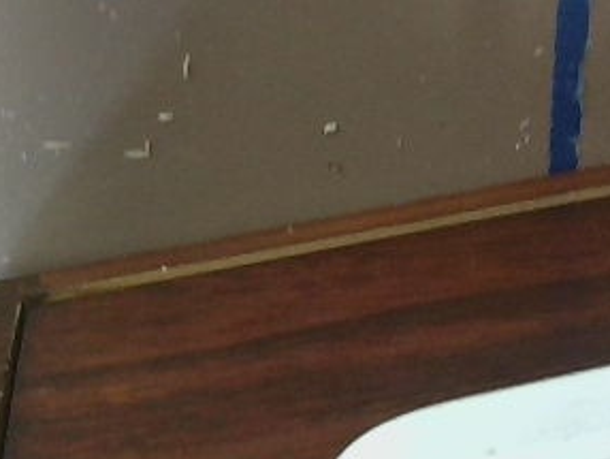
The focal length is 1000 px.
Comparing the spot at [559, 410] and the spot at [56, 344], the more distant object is the spot at [56, 344].
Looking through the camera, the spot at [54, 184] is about 11.7 inches away.
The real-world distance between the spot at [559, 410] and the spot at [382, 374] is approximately 2.4 inches.
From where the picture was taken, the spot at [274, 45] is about 11.1 inches away.
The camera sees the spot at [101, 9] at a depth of 10.7 inches.
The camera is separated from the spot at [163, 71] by 11.1 inches.
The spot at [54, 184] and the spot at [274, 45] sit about 3.0 inches from each other.
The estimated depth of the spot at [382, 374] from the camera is 9.9 inches.
